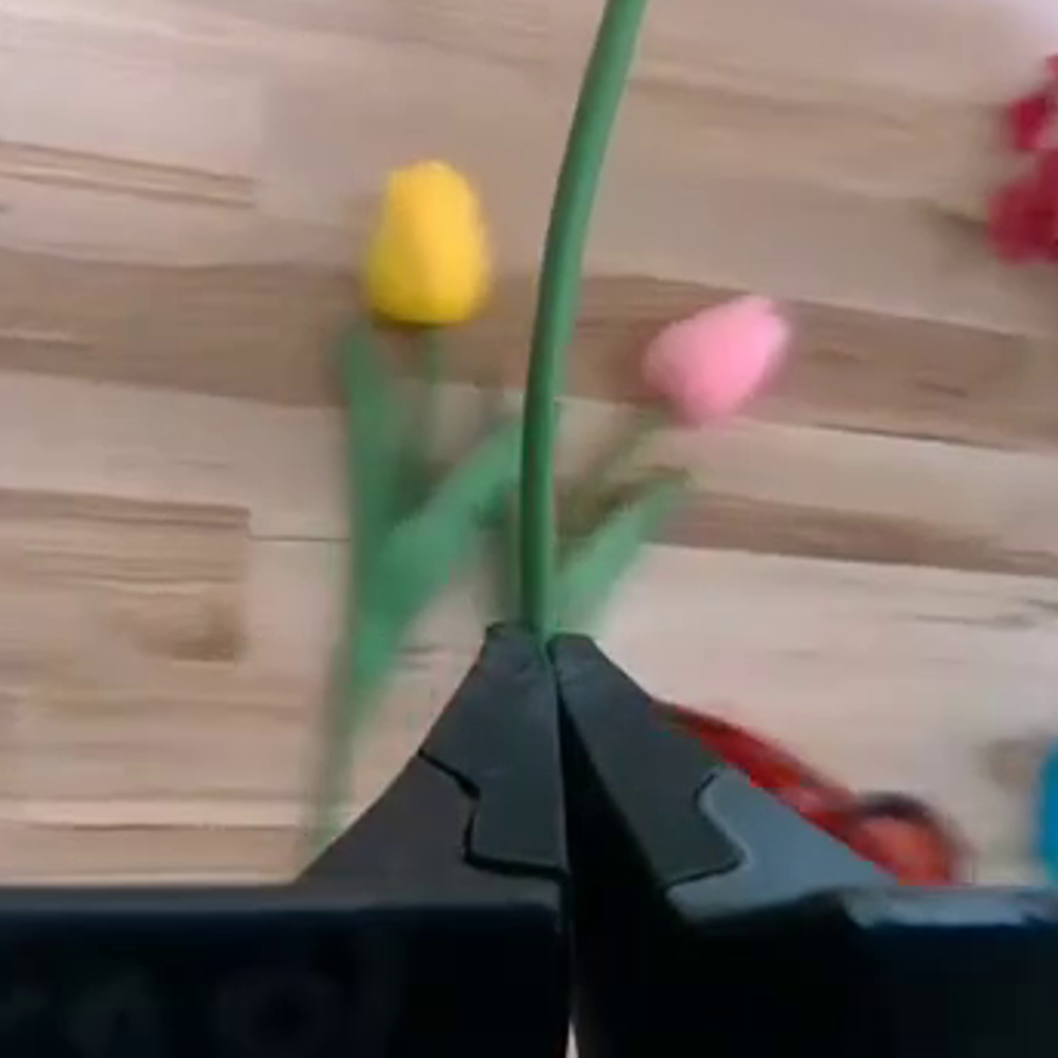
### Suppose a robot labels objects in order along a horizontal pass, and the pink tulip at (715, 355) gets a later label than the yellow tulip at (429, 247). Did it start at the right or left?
left

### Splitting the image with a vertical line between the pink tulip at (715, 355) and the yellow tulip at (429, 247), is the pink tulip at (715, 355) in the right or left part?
right

